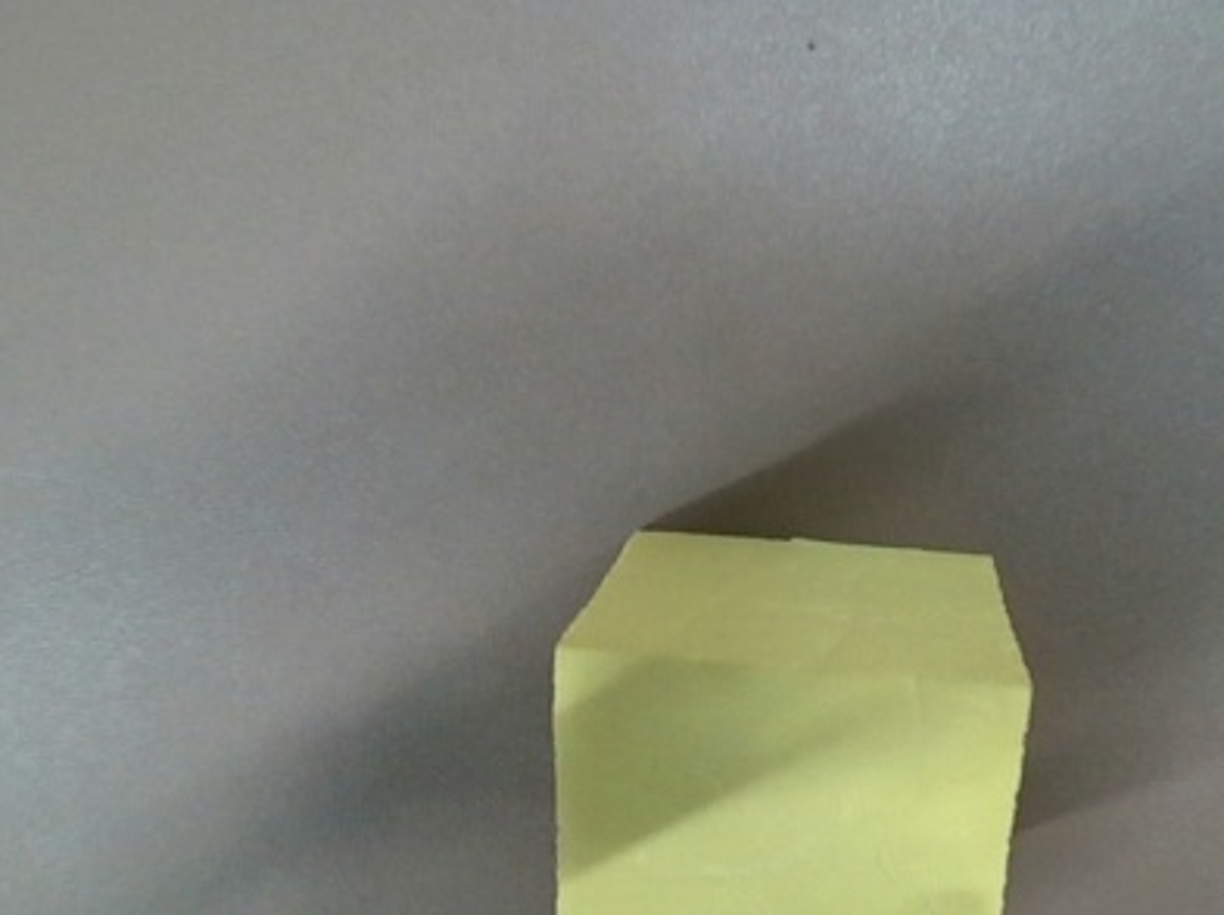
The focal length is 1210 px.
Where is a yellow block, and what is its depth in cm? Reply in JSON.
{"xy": [789, 717], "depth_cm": 16.3}
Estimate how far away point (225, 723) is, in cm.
23.6
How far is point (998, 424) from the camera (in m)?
0.205
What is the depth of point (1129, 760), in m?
0.218
